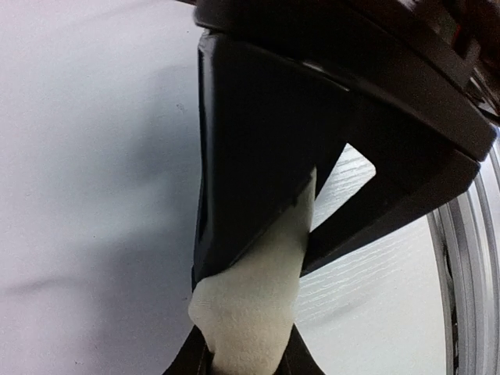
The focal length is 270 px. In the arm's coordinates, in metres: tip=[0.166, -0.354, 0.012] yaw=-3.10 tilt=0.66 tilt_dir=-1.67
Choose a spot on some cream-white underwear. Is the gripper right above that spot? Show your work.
Cream-white underwear: at (251, 319)
Going straight down, the gripper lands at: (241, 320)
Error right in the picture: about -0.001 m
Error up in the picture: about 0.011 m
Picture right, in the arm's axes = (cos(yaw), sin(yaw)) = (cos(-3.10), sin(-3.10)) = (-0.999, -0.042)
Picture up, in the arm's axes = (-sin(yaw), cos(yaw)) = (0.042, -0.999)
Move = error right * picture right + error up * picture up = -0.001 * (-0.999, -0.042) + 0.011 * (0.042, -0.999) = (0.001, -0.011) m
New position = tip + move = (0.166, -0.354) + (0.001, -0.011) = (0.167, -0.365) m
Distance to move = sqrt(0.001^2 + (-0.011)^2) = 0.011 m
Lined up (within 0.02 m)? 0.011 < 0.02, so yes
